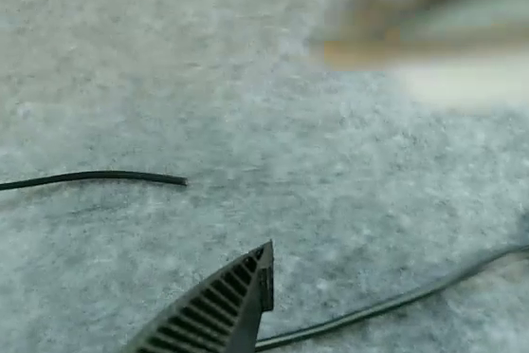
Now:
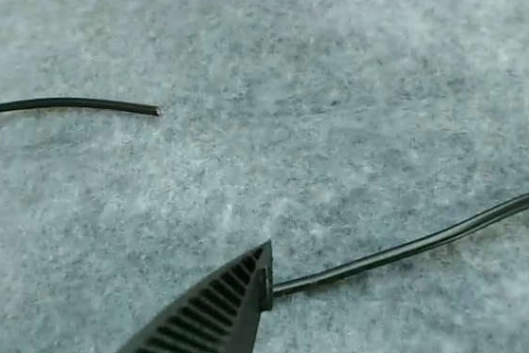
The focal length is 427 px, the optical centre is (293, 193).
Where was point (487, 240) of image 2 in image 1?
[471, 292]
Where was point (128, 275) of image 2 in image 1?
hidden
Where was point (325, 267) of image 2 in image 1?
[331, 317]
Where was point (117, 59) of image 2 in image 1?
[152, 137]
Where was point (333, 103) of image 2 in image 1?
[337, 175]
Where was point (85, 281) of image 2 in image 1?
[121, 331]
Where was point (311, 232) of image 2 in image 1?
[318, 286]
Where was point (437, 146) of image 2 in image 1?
[426, 212]
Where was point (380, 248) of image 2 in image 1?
[378, 299]
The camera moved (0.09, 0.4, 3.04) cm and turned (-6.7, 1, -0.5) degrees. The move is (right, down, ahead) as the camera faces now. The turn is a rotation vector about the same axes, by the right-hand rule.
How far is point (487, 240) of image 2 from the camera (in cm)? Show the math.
Match in image 1: (471, 292)
Lens distortion: small
Without the rotation = (471, 292) rotated by (6.7, -1, 0.5) degrees = (458, 242)
Shift in x = 458 − 487 = -29 px
Pixels from centre = 458 − 293 = 165 px
Depth = (focal length × move right − pixels from centre × move ahead) ÷ shift = (427 × 0.09 − 165 × 3.04) ÷ (-29) = (38.43 − 501.6) ÷ (-29) = -463.17 ÷ (-29) = 16.0 cm
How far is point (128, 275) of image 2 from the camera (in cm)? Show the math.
Match in image 1: hidden, so can't triangulate
Depth ≈ 17.9 cm
